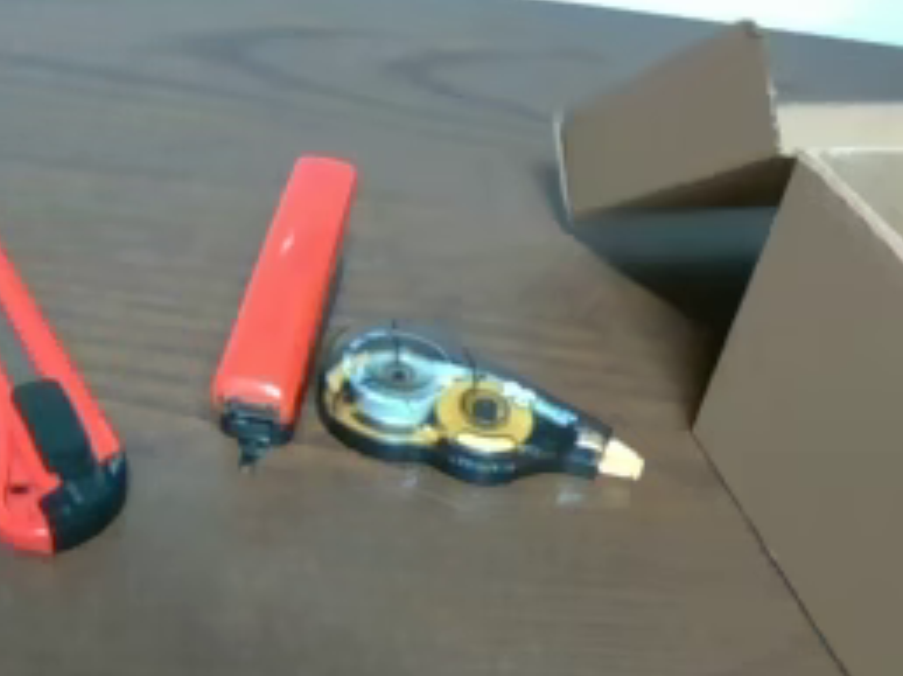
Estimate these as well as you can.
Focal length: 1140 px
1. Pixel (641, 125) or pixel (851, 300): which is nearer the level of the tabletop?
pixel (641, 125)
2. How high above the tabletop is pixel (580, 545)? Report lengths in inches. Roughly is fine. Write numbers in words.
zero inches
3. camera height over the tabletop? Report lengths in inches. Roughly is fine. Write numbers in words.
nine inches
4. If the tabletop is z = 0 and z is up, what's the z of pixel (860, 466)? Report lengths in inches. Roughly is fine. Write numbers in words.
two inches
